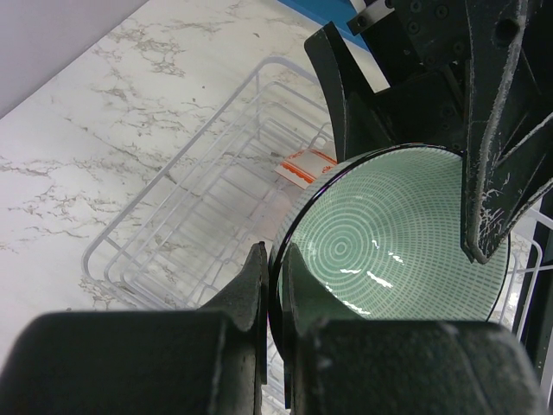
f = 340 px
lens-to-spot at column 129, row 56 distance: 498 mm
lens-to-spot at column 199, row 119 distance: 476 mm
lens-to-spot at column 368, row 260 distance: 171 mm
lens-to-spot at column 255, row 239 distance: 423 mm
